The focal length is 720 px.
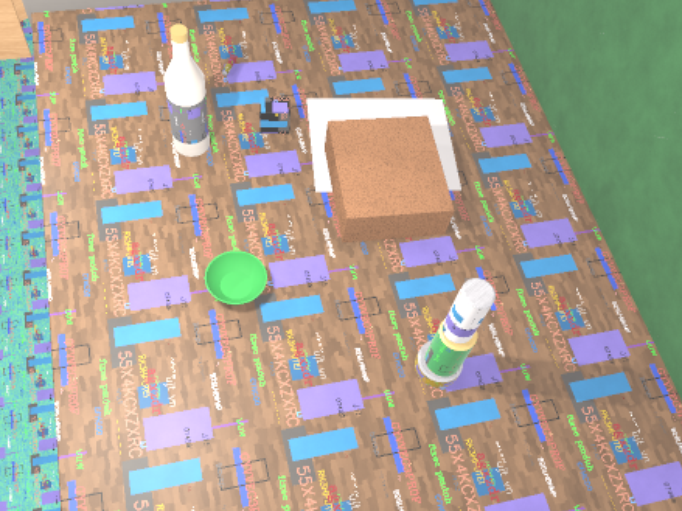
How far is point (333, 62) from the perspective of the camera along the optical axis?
1.717 metres

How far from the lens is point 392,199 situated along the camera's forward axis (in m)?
1.415

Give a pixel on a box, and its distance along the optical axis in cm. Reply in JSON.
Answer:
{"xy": [387, 179], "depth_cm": 144.0}

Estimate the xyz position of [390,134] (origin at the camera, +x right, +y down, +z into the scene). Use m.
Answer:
(0.103, -0.250, 1.503)

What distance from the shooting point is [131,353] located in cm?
128.3

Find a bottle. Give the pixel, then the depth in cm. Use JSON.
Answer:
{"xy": [187, 98], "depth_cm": 138.5}

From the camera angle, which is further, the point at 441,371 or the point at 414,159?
the point at 414,159

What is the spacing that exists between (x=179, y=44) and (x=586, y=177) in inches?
34.88

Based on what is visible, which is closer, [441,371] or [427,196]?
[441,371]

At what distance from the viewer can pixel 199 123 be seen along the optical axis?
57.33 inches

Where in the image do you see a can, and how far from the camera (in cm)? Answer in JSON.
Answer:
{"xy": [468, 309], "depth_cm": 108.7}

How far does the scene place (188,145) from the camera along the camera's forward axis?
1.497 meters

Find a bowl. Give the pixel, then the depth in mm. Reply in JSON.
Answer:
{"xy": [235, 277], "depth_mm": 1383}

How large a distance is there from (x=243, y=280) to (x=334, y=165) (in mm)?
302

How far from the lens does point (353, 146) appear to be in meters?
1.475

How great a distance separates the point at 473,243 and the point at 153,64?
82.6 cm

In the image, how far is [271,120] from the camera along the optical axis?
154.6 cm

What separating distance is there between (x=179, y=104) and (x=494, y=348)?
76.5cm

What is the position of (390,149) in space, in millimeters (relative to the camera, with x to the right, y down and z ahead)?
(102, -215, 1481)

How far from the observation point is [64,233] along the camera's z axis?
1398mm
